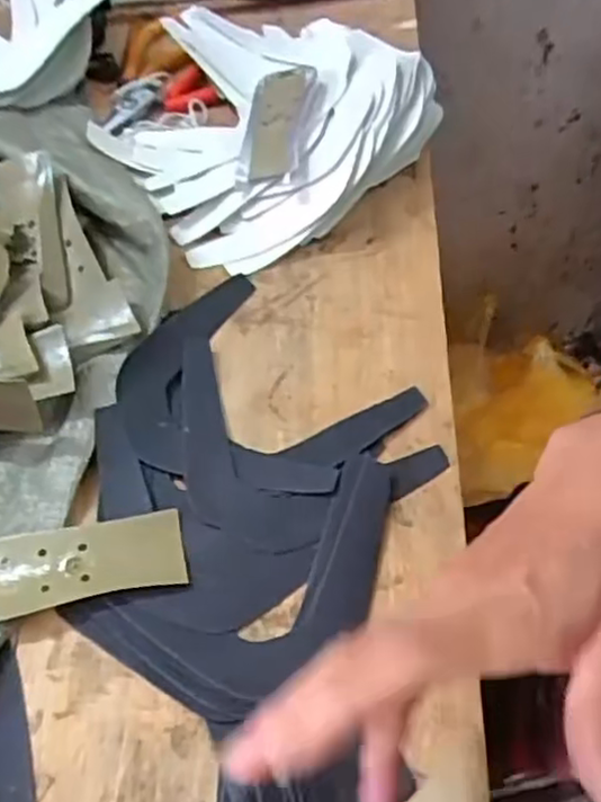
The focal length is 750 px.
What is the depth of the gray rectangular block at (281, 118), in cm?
52.4
